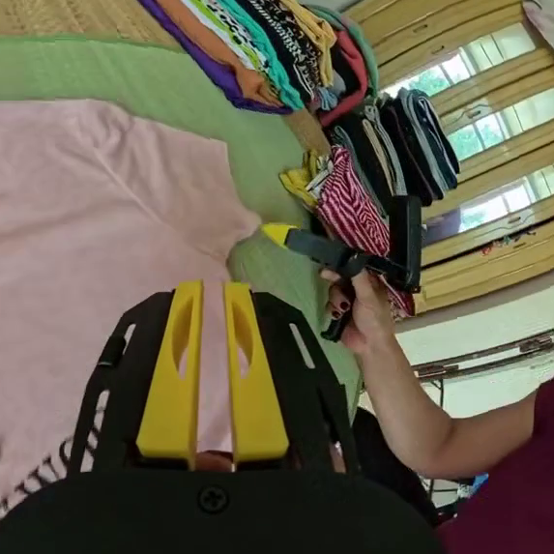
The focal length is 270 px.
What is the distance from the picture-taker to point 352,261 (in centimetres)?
30.2

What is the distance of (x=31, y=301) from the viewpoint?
152 millimetres

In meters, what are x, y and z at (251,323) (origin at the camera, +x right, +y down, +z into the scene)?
(-0.009, 0.017, 0.098)

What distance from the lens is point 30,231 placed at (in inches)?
6.43

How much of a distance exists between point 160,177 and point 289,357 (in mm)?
297

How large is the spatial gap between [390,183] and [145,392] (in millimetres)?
1265

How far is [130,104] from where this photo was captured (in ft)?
1.008

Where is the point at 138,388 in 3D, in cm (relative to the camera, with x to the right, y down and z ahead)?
(-3.9, 3.2, 6.7)

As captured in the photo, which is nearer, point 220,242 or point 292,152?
point 220,242

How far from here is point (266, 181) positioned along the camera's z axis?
1.722ft

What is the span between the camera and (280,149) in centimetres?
65.5

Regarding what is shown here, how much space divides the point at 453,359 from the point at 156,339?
5.316 feet

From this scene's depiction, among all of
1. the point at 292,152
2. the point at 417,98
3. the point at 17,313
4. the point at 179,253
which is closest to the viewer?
the point at 17,313

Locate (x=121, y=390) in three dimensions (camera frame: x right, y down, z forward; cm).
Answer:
(-4.4, 3.3, 6.5)

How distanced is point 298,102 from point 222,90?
11.59 inches

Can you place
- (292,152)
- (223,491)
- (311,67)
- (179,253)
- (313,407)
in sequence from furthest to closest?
(292,152)
(311,67)
(179,253)
(313,407)
(223,491)

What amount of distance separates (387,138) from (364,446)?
1.135 meters

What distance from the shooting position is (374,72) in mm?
996

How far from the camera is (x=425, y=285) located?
183.8 cm

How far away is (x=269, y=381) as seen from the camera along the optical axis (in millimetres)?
78

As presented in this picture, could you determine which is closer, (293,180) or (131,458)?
(131,458)

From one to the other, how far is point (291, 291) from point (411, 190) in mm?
994
